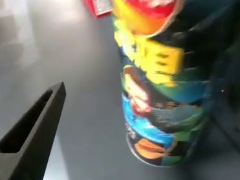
[INFO] nearer to lens (the standing can at column 163, row 103 / pixel column 163, row 155): The standing can at column 163, row 103
[INFO] nearer to lens (pixel column 48, row 78 / pixel column 178, row 66): Pixel column 178, row 66
[INFO] nearer to lens (pixel column 208, row 162 / pixel column 25, row 71): Pixel column 208, row 162
[INFO] nearer to lens (pixel column 173, row 13 / pixel column 144, row 140): Pixel column 173, row 13
